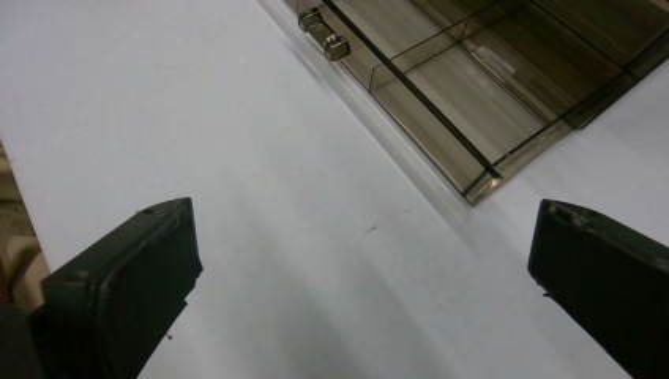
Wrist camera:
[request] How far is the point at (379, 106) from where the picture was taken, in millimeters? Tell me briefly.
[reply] The distance from the camera to the point at (379, 106) is 180 millimeters.
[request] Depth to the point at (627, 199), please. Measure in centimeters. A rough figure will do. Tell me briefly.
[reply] The distance from the camera to the point at (627, 199) is 16 centimeters.
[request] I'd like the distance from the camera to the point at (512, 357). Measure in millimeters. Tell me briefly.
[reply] From where the picture was taken, the point at (512, 357) is about 133 millimeters away.
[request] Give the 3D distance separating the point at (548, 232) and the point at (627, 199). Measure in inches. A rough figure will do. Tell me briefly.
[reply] The distance from the point at (548, 232) to the point at (627, 199) is 5 inches.
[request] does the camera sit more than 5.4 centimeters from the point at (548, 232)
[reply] yep
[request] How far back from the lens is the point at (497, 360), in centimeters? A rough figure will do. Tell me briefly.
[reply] In camera coordinates, the point at (497, 360) has a depth of 13 centimeters.
